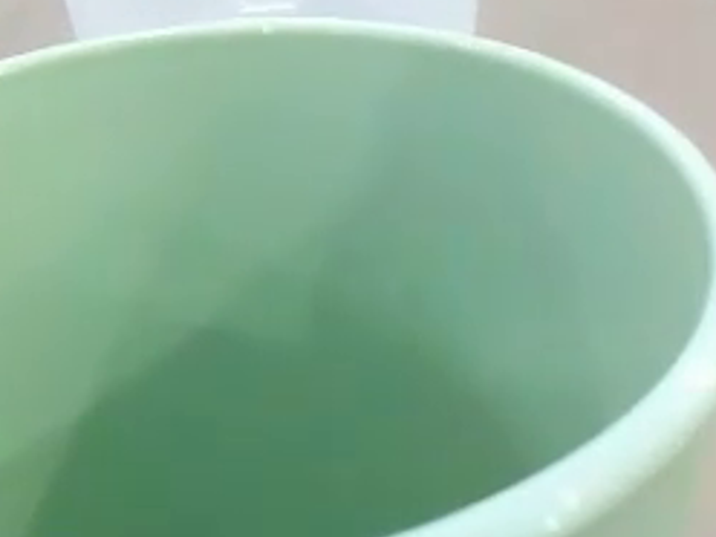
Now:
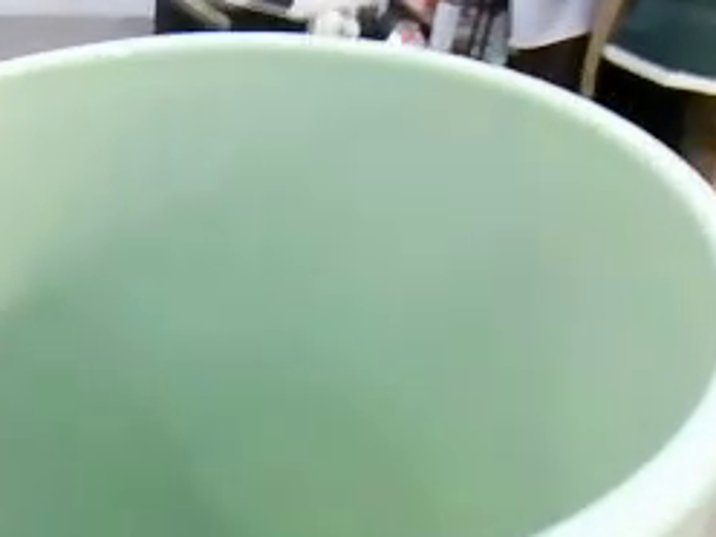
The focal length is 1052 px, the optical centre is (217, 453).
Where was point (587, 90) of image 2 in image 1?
out of view
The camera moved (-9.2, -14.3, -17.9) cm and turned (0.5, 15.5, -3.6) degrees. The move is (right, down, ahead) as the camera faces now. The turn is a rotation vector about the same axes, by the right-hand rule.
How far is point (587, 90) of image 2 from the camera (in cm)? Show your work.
In image 1: out of view, so can't triangulate
Depth: about 183.9 cm
